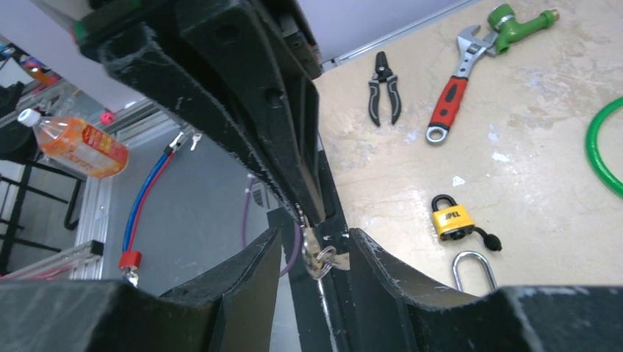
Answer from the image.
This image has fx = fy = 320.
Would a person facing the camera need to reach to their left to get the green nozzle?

Yes

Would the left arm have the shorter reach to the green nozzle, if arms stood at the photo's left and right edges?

No

